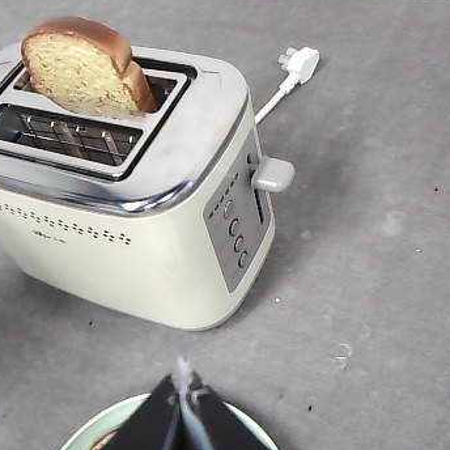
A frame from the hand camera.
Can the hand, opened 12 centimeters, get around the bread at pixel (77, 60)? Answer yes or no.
yes
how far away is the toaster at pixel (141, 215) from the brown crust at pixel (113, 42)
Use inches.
5.6
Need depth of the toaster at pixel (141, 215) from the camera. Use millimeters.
382
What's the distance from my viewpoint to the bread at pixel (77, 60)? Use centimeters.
44.8
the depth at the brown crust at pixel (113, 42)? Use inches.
16.9
